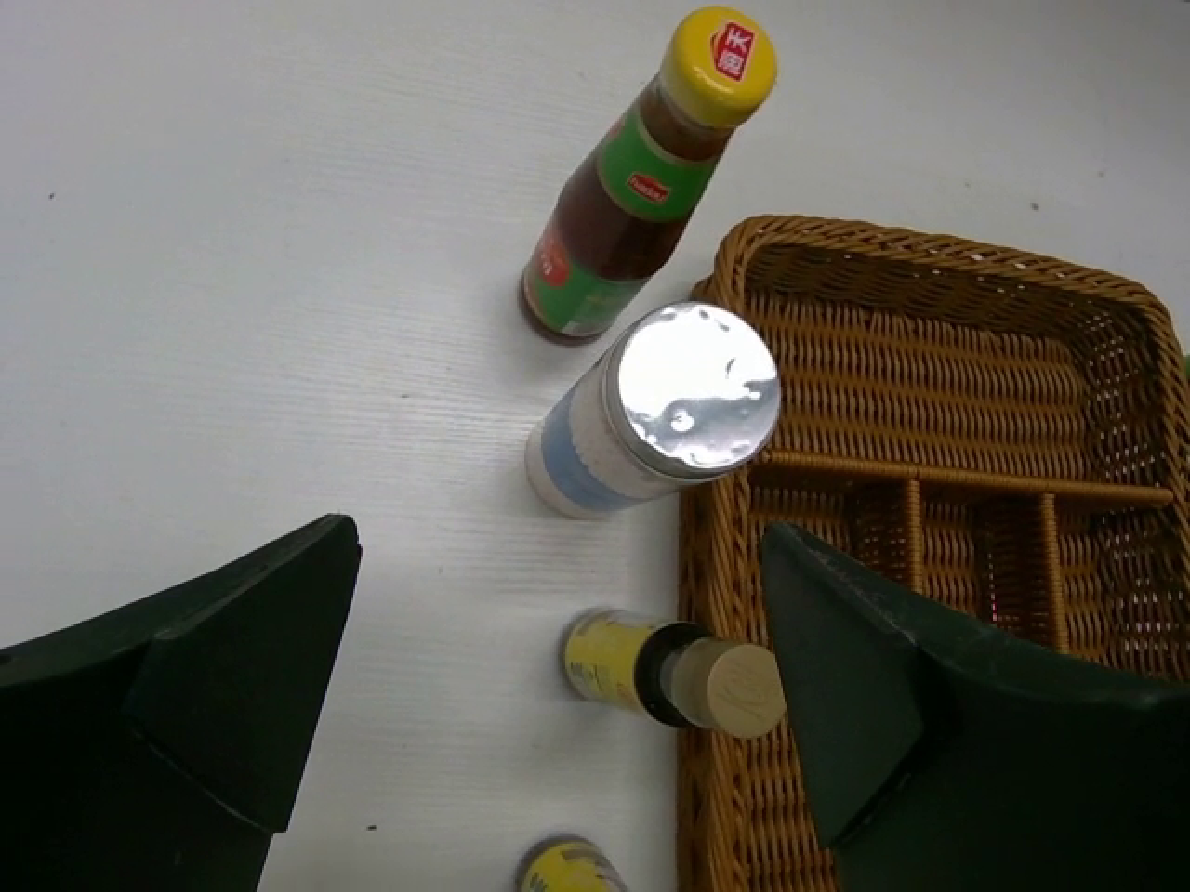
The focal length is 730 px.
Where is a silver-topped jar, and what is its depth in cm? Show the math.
Pixel: (679, 404)
Edge pixels: (597, 365), (712, 479)
Apparent span = sqrt((712 - 597)^2 + (479 - 365)^2) = 162 px
Actual span: about 5.2 cm
Distance = focal length * actual span / apparent span = 730 * 5.2 / 162 = 23.4 cm
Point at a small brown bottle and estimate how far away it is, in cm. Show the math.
Pixel: (666, 669)
Edge pixels: (666, 723), (684, 622)
Apparent span = sqrt((684 - 666)^2 + (723 - 622)^2) = 103 px
Actual span: about 3.5 cm
Distance = focal length * actual span / apparent span = 730 * 3.5 / 103 = 24.8 cm
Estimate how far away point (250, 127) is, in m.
0.358
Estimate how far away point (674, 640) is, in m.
0.252
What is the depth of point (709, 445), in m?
0.228
